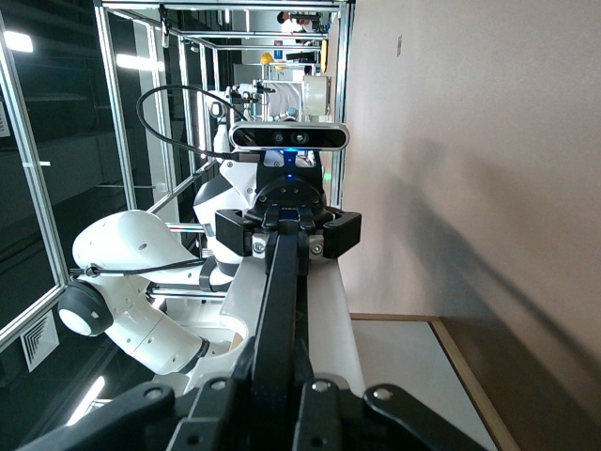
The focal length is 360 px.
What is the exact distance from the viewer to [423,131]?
0.441 metres

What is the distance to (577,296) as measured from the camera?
0.611 ft

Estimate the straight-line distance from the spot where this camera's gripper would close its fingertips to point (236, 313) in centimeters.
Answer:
5.9

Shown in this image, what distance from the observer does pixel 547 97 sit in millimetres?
213

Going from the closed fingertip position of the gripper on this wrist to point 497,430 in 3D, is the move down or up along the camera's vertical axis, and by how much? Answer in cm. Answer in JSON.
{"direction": "down", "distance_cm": 7.7}

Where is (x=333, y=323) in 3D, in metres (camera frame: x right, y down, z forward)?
(0.017, 0.054, 0.203)

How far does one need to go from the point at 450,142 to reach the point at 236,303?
265 mm

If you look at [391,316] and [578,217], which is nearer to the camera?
[578,217]

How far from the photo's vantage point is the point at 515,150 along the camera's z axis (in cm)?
24.5

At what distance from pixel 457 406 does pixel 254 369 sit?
201 mm

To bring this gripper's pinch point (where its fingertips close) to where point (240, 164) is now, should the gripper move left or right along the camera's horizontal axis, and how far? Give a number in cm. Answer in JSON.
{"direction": "left", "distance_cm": 5.2}

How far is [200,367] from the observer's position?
0.169 m

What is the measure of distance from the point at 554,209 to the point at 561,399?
10.5 centimetres

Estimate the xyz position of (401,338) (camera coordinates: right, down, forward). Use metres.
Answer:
(0.091, 0.103, 0.336)

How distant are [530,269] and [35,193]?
1.629 meters

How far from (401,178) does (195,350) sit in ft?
1.890

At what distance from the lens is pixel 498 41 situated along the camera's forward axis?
270 millimetres

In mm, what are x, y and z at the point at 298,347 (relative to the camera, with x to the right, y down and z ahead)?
(-2, 49, 148)

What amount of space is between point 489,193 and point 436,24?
233 millimetres

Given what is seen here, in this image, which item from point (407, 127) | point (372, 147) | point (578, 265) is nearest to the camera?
point (578, 265)

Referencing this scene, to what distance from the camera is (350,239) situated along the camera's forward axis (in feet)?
0.949

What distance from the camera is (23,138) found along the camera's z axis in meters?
1.302

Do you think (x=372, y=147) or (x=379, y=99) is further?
(x=372, y=147)

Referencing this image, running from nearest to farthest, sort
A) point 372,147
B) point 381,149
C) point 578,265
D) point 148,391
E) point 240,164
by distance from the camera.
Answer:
1. point 148,391
2. point 578,265
3. point 240,164
4. point 381,149
5. point 372,147

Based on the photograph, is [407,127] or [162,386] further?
[407,127]

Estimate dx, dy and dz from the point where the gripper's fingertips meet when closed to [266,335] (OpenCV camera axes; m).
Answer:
(-0.004, -0.016, -0.019)

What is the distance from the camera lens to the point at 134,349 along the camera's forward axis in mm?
729
